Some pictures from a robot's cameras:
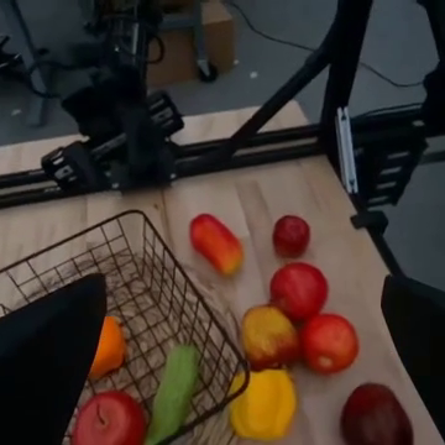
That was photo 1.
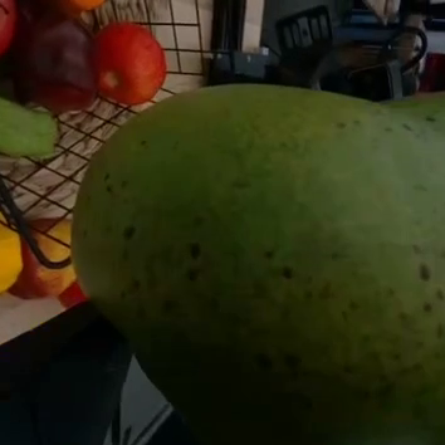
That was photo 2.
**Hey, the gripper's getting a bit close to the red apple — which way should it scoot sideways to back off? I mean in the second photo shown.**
Right

